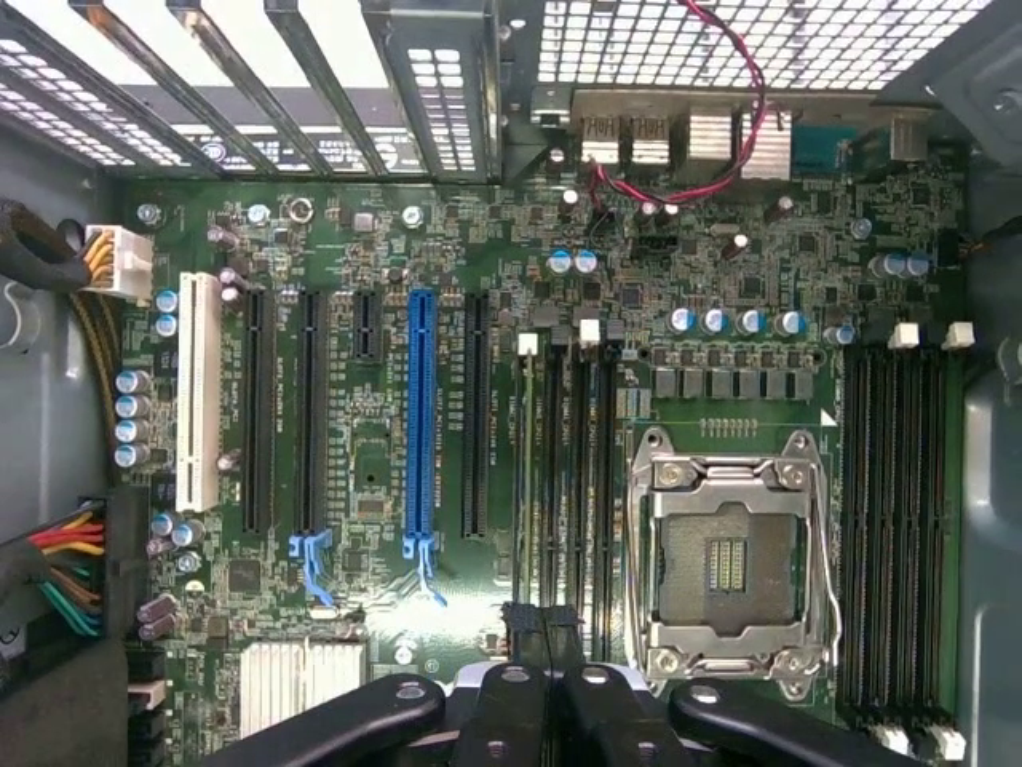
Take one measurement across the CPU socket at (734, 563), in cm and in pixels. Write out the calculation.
True size ≈ 7.9 cm
Opposite edges: (627, 560), (829, 566)
Apparent size = √((829 - 627)² + (566 - 560)²) = 202 px
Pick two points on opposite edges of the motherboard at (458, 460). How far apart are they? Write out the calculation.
True size ≈ 32.1 cm
Opposite edges: (124, 475), (958, 439)
Apparent size = √((958 - 124)² + (475 - 439)²) = 835 px
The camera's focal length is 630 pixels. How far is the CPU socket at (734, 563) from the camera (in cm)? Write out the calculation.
Distance from the camera = focal length × true size / apparent size = 630 × 7.9 / 202 = 24.6 cm
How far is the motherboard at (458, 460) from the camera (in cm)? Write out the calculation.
Distance from the camera = focal length × true size / apparent size = 630 × 32.1 / 835 = 24.2 cm
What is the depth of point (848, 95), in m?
0.20
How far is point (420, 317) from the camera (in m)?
0.23
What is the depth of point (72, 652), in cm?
19.6
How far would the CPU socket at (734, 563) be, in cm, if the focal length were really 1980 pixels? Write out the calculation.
Distance from the camera = focal length × true size / apparent size = 1980 × 7.9 / 202 = 77.4 cm
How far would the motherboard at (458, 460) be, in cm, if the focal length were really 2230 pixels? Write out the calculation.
Distance from the camera = focal length × true size / apparent size = 2230 × 32.1 / 835 = 85.7 cm
